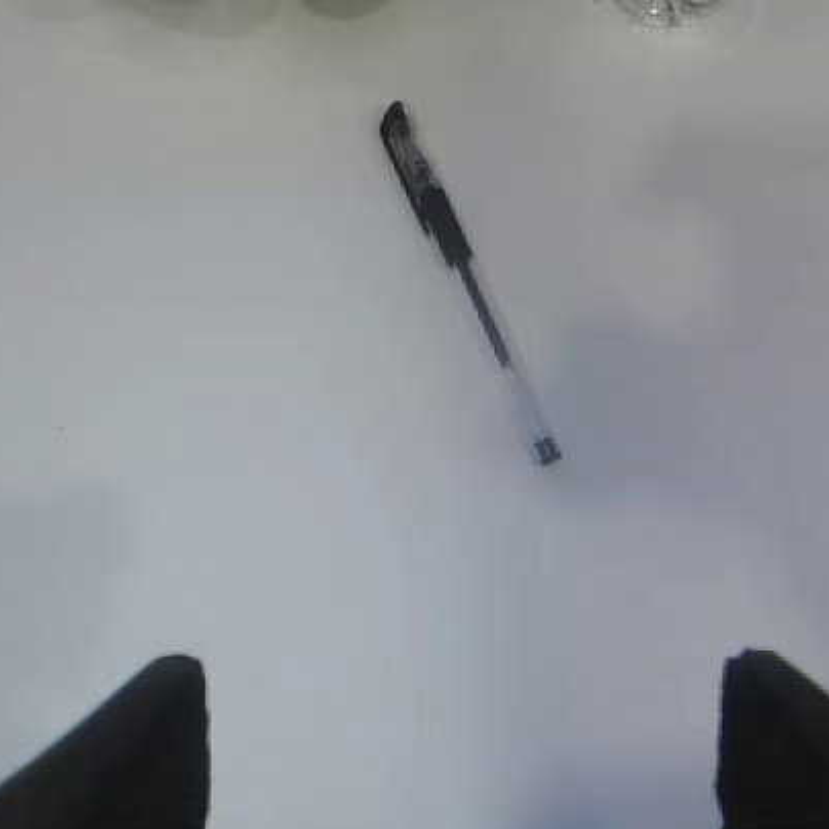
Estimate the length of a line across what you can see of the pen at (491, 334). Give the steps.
Physical size ≈ 14.9 cm
Opposite edges: (387, 111), (551, 462)
Apparent size = √((551 - 387)² + (462 - 111)²) = 387 px
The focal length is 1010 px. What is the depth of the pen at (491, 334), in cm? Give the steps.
Depth = focal length × physical size / apparent size = 1010 × 14.9 / 387 = 38.9 cm
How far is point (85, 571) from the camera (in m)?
0.353
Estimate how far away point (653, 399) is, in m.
0.376
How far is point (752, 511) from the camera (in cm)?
36.9
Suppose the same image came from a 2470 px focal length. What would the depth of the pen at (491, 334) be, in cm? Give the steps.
Depth = focal length × physical size / apparent size = 2470 × 14.9 / 387 = 95.1 cm
